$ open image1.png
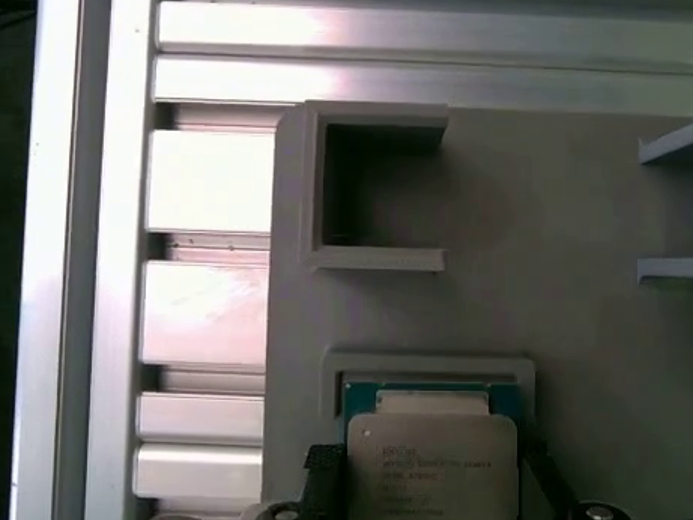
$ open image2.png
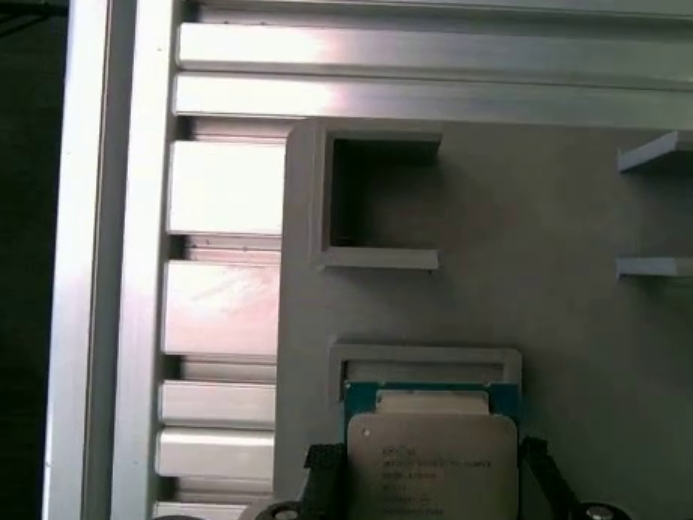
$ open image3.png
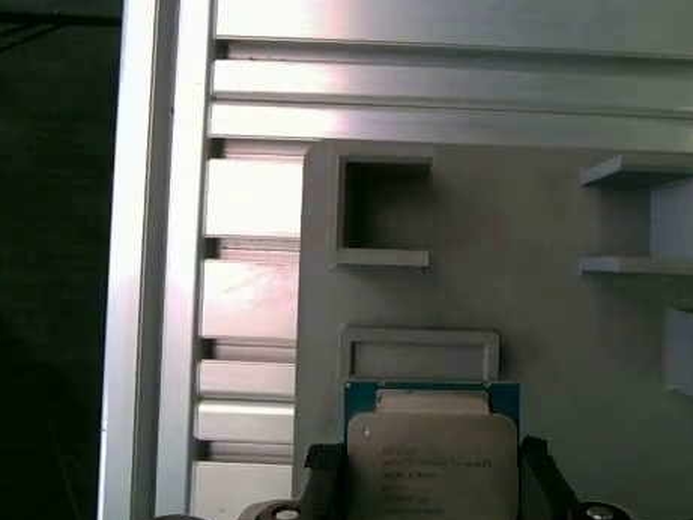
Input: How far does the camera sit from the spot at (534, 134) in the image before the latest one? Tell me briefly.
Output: 18.7 cm or so.
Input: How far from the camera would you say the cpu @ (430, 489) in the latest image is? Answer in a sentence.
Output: Its depth is about 14.8 cm.
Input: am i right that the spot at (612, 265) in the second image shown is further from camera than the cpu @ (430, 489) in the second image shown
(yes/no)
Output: Yes
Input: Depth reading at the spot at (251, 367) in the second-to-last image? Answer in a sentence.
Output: It's 20.3 cm away.
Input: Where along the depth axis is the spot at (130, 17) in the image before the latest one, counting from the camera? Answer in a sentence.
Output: That's 20.5 cm.
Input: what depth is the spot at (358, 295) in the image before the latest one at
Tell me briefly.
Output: Roughly 19.1 cm from the viewpoint.
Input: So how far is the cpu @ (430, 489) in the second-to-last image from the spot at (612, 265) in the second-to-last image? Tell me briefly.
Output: Looks like 9.2 cm.
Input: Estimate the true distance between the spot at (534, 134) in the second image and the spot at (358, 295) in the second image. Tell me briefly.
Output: approx 7.7 cm
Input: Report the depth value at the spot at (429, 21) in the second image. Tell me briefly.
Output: Around 19.8 cm.
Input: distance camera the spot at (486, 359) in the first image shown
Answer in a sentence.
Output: That's 16.1 cm.
